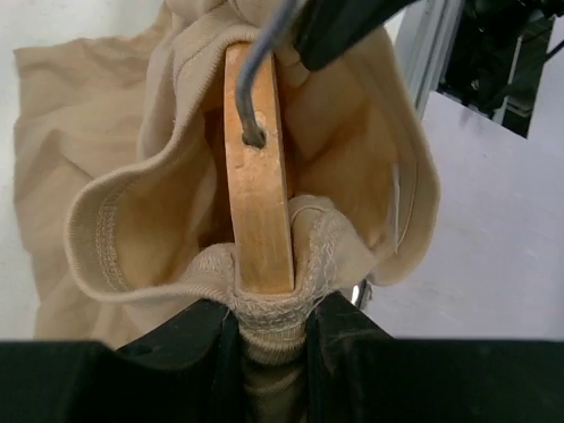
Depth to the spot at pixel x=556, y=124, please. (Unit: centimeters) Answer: 47.2
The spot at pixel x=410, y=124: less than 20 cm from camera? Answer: Yes.
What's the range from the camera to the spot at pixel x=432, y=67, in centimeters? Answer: 43.9
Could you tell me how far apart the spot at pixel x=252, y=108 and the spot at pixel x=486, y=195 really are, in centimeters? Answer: 39.4
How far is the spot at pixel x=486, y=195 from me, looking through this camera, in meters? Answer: 0.435
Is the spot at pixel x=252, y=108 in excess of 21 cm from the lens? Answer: No.
